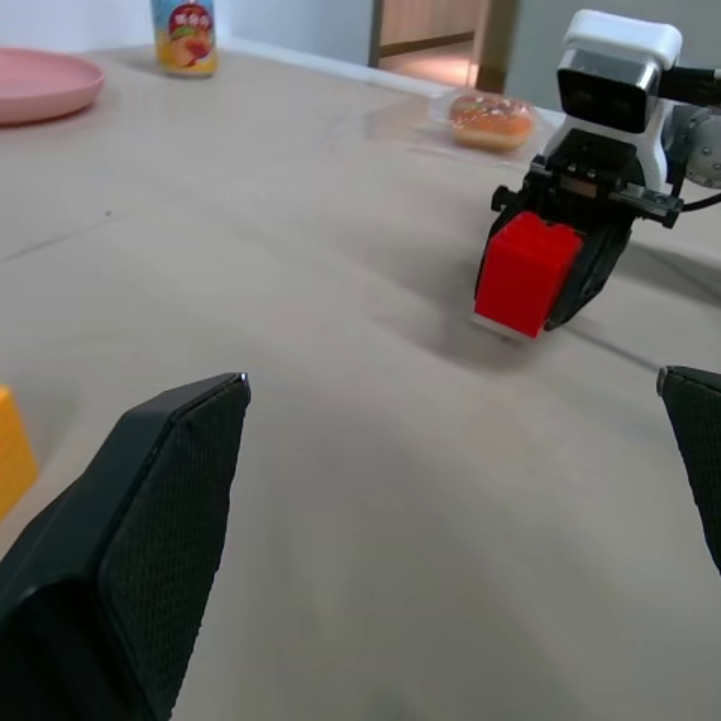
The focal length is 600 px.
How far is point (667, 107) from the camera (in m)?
0.293
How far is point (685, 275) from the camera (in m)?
0.371
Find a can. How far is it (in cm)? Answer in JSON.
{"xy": [185, 44], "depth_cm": 62.6}
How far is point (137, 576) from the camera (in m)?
0.063
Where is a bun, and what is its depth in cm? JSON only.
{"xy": [485, 120], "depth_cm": 53.6}
